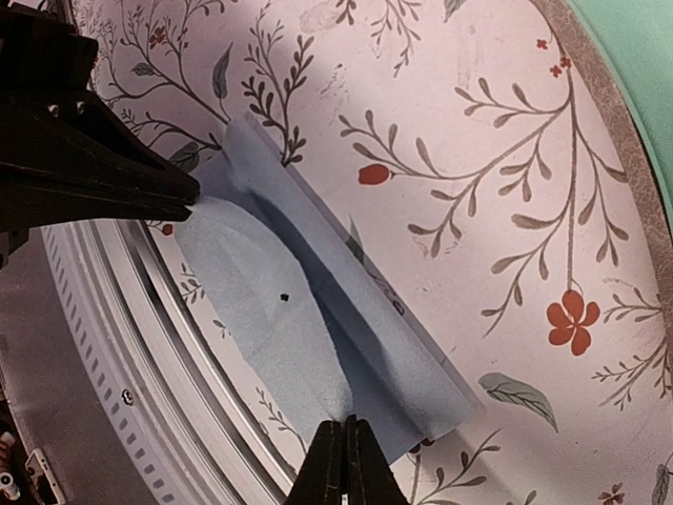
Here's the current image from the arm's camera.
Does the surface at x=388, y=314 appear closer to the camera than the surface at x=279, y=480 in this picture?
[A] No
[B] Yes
B
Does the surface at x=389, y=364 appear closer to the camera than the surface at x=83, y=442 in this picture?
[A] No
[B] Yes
B
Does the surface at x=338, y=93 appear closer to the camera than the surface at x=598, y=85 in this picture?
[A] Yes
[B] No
B
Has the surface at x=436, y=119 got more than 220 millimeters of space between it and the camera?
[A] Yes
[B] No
B
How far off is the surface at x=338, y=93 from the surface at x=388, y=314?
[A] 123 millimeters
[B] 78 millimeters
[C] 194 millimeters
B
